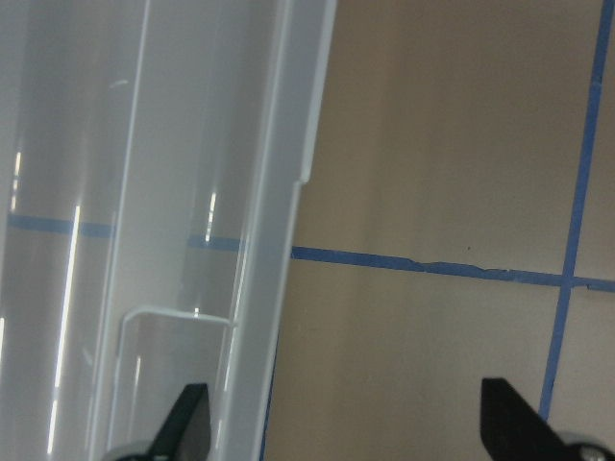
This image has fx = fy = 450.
Query: At what distance from the camera does pixel [511, 148] appear? Measure in cm. Round it. Leave out the unit.
Result: 36
Query: How far does the camera sit from pixel [273, 190]? Measure in cm. Round it. Leave out the unit.
Result: 35
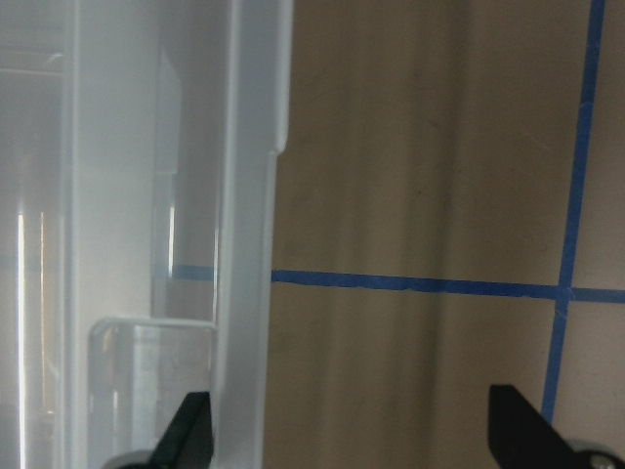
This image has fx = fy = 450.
Query: At what distance from the camera does pixel [333, 102] appear? Measure in cm. Round it. Leave out the unit.
Result: 31
Query: How far does the camera sit from pixel [481, 302]? Measure in cm. Round it. Leave out the unit.
Result: 33
